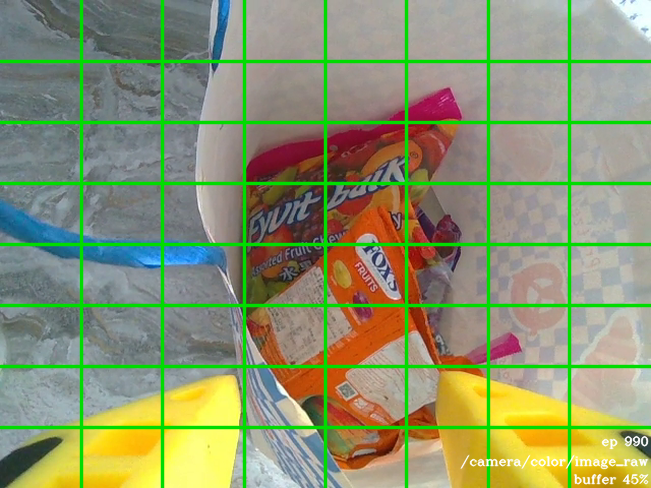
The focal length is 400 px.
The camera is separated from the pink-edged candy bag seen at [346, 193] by 28 cm.
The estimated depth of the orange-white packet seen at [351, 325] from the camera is 25 cm.
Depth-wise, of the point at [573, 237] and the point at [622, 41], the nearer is the point at [622, 41].
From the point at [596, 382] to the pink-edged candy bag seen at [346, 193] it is 20 cm.
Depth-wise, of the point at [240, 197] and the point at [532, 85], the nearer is the point at [532, 85].
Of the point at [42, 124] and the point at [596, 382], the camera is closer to the point at [596, 382].
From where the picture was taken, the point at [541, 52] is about 25 cm away.
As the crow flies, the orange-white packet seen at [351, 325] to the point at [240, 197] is 17 cm.
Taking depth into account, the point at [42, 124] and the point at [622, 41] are 46 cm apart.
